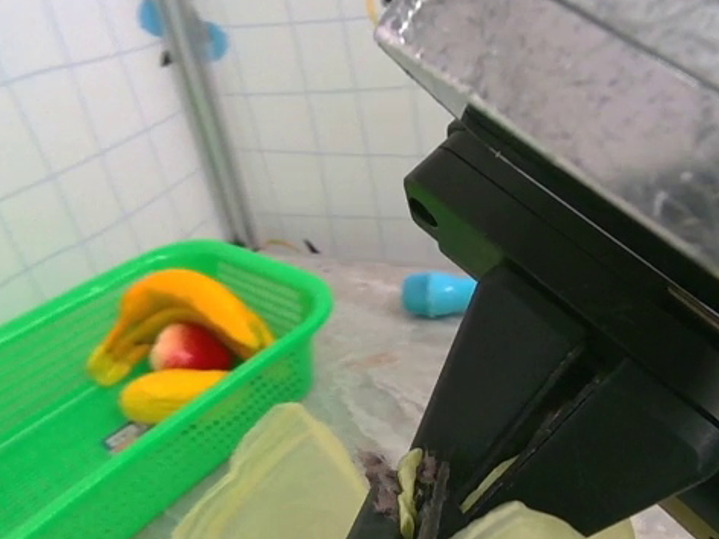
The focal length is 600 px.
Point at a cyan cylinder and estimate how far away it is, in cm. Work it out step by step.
Location: (440, 296)
Edges: (432, 318), (441, 272)
Size in pixels = sqrt((441 - 432)^2 + (318 - 272)^2) = 47 px
Physical size ≈ 4.9 cm
Depth = focal length * physical size / size in pixels = 600 * 4.9 / 47 = 62.6 cm
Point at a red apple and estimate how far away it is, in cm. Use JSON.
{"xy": [191, 347], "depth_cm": 57.4}
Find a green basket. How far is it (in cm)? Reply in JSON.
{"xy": [6, 513], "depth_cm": 48.3}
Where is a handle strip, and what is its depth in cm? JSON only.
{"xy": [428, 474], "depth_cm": 9.3}
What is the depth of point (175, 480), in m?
0.461
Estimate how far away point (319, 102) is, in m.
0.755
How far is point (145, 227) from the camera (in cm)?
75.5
